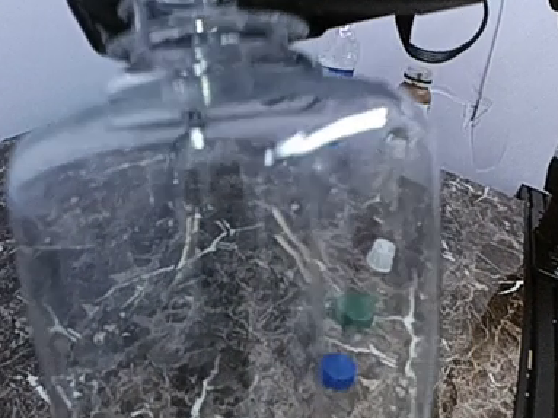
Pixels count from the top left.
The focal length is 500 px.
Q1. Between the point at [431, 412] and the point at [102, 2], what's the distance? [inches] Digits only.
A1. 14.6

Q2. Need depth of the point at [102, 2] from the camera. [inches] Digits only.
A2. 2.8

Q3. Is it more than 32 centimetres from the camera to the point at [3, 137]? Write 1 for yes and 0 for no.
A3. 1

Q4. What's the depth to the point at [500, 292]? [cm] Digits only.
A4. 52.1

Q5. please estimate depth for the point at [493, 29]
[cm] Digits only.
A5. 76.9

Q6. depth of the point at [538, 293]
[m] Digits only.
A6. 0.532

